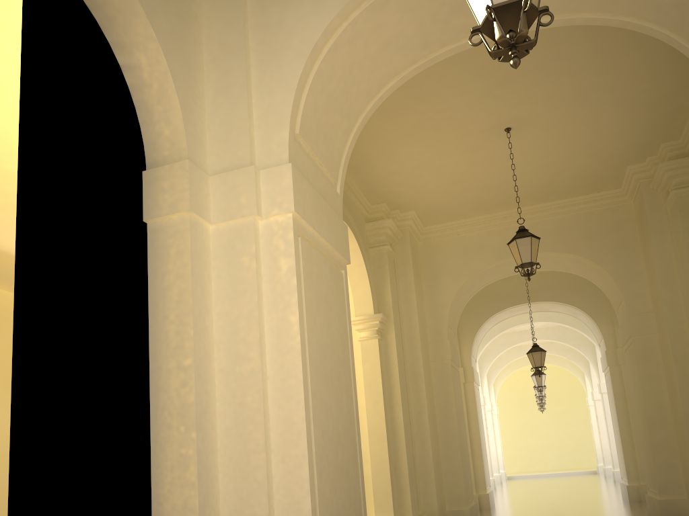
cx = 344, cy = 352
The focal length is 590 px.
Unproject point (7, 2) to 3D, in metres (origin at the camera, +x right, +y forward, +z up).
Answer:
(-3.63, 6.35, 3.77)

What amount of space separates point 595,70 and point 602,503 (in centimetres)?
1119

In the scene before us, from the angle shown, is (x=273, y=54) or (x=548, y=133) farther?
(x=548, y=133)

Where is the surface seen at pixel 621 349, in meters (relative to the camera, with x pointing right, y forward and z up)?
(7.38, 15.71, 0.06)

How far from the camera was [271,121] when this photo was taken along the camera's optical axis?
4.99 meters

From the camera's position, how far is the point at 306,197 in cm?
507

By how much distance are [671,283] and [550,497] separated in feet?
32.0

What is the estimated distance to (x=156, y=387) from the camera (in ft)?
14.7

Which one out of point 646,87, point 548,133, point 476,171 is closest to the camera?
point 646,87

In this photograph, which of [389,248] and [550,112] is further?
[389,248]

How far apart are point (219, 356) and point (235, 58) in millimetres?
2602

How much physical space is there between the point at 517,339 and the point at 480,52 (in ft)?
63.0

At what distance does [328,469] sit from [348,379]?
1.12 meters

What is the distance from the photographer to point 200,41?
17.0 ft

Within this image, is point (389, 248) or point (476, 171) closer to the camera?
point (476, 171)

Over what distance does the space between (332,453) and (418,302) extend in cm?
792

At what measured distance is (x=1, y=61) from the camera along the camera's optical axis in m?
7.21

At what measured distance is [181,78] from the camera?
15.7ft

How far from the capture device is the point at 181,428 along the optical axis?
435 cm

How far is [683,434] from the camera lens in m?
10.5

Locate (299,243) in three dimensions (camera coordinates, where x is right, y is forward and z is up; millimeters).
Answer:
(-372, 4896, 901)

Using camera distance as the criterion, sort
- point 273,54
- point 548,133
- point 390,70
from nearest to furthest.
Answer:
point 273,54
point 390,70
point 548,133

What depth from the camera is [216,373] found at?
184 inches
